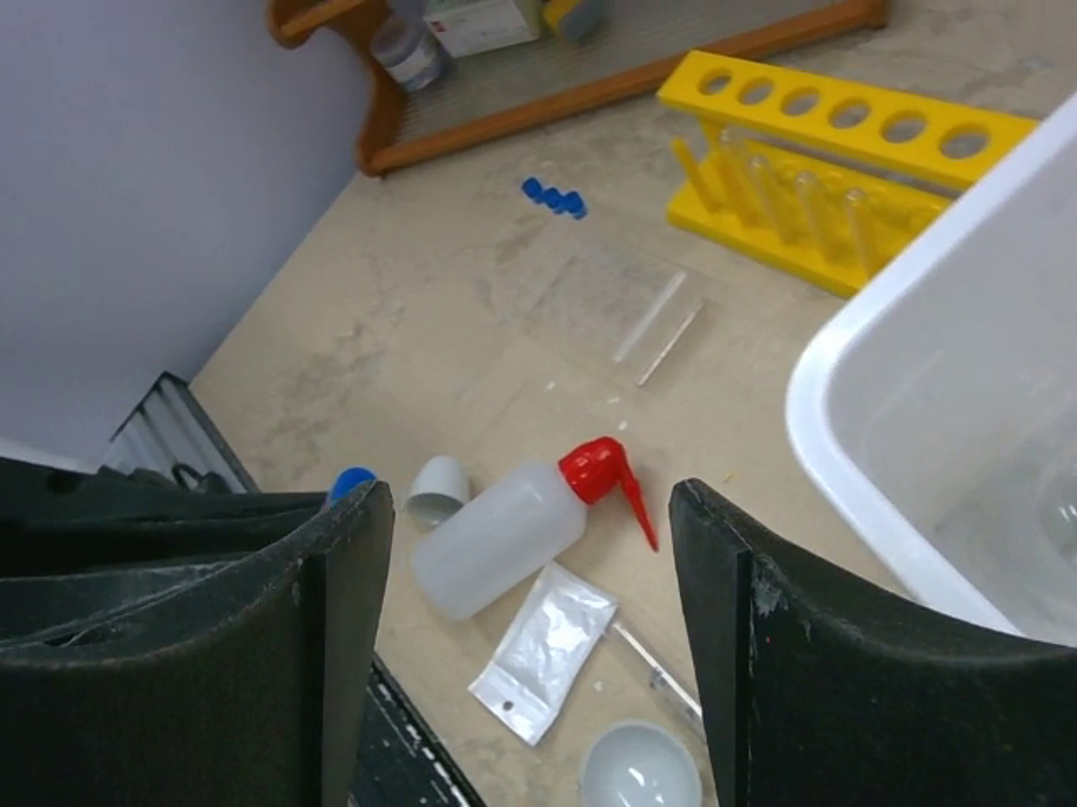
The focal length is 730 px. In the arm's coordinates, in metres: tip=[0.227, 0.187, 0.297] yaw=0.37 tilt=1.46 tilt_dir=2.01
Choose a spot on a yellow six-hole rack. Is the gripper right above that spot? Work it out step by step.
Yellow six-hole rack: at (838, 160)
Where the gripper would land: (829, 697)
Offset right in the image: about 0.076 m
Offset up in the image: about 0.259 m
Image right, in the arm's axes = (cos(yaw), sin(yaw)) = (cos(0.37), sin(0.37)) = (0.932, 0.362)
Image up, in the arm's axes = (-sin(yaw), cos(yaw)) = (-0.362, 0.932)
Move = offset right * image right + offset up * image up = 0.076 * (0.932, 0.362) + 0.259 * (-0.362, 0.932) = (-0.023, 0.269) m
Goal = tip + move = (0.227, 0.187) + (-0.023, 0.269) = (0.204, 0.456) m
Length of the move = sqrt((-0.023)^2 + 0.269^2) = 0.270 m
Lined up (within 0.02 m)? 0.270 >= 0.02, so no
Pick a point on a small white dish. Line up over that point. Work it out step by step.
Small white dish: at (641, 772)
Where the gripper would land: (829, 697)
Offset right in the image: about -0.098 m
Offset up in the image: about -0.029 m
Image right, in the arm's axes = (cos(yaw), sin(yaw)) = (cos(0.37), sin(0.37)) = (0.932, 0.362)
Image up, in the arm's axes = (-sin(yaw), cos(yaw)) = (-0.362, 0.932)
Move = offset right * image right + offset up * image up = -0.098 * (0.932, 0.362) + (-0.029) * (-0.362, 0.932) = (-0.081, -0.063) m
Goal = tip + move = (0.227, 0.187) + (-0.081, -0.063) = (0.146, 0.124) m
Length of the move = sqrt((-0.081)^2 + (-0.063)^2) = 0.103 m
Lined up already (within 0.02 m)? 0.103 >= 0.02, so no
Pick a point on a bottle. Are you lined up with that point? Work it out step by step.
Bottle: at (517, 525)
Where the gripper would land: (829, 697)
Offset right in the image: about -0.150 m
Offset up in the image: about 0.105 m
Image right, in the arm's axes = (cos(yaw), sin(yaw)) = (cos(0.37), sin(0.37)) = (0.932, 0.362)
Image up, in the arm's axes = (-sin(yaw), cos(yaw)) = (-0.362, 0.932)
Move = offset right * image right + offset up * image up = -0.150 * (0.932, 0.362) + 0.105 * (-0.362, 0.932) = (-0.178, 0.044) m
Goal = tip + move = (0.227, 0.187) + (-0.178, 0.044) = (0.049, 0.231) m
Length of the move = sqrt((-0.178)^2 + 0.044^2) = 0.183 m
Lined up (within 0.02 m)? 0.183 >= 0.02, so no
